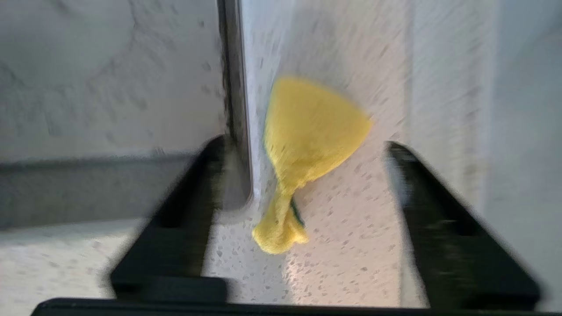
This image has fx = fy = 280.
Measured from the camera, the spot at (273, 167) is 17 cm away.
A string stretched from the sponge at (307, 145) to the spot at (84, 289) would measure 15 cm.
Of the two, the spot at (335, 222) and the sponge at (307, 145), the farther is the spot at (335, 222).
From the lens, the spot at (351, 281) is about 20 cm away.
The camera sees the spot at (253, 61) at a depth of 17 cm.
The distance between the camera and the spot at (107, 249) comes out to 17 cm.
